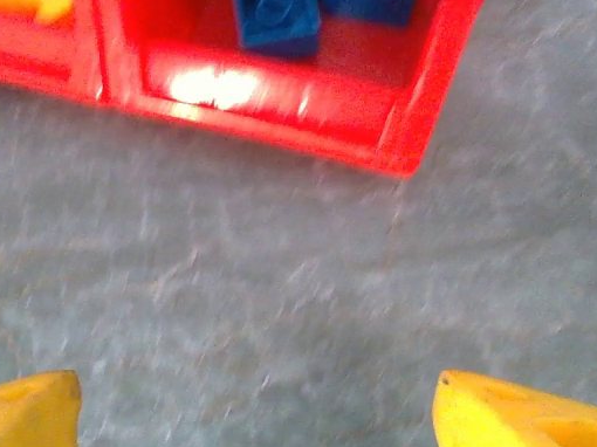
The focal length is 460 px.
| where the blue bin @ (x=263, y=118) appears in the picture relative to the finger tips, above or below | above |
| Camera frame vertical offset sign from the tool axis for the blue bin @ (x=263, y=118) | up |
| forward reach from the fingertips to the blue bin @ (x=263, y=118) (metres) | 0.098 |
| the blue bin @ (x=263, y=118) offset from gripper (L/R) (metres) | 0.002 to the right |
